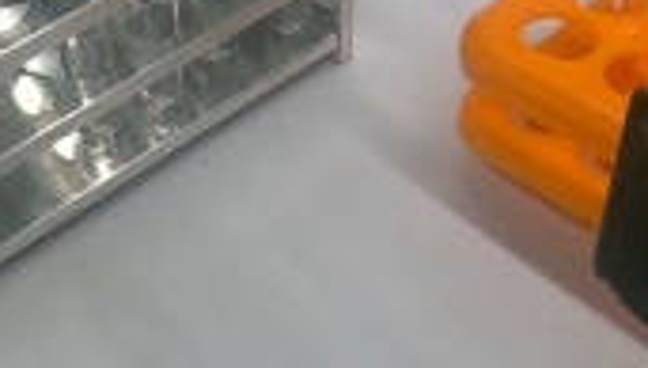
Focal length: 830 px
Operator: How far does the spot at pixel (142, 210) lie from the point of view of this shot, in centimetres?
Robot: 24.4 cm
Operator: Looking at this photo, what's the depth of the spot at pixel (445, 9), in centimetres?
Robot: 30.5 cm
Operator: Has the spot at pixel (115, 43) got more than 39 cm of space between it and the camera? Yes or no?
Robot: No
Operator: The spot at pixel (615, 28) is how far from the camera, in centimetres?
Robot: 22.5 cm
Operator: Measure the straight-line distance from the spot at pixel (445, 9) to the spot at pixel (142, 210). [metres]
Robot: 0.134 m
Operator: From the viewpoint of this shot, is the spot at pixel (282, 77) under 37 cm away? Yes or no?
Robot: Yes
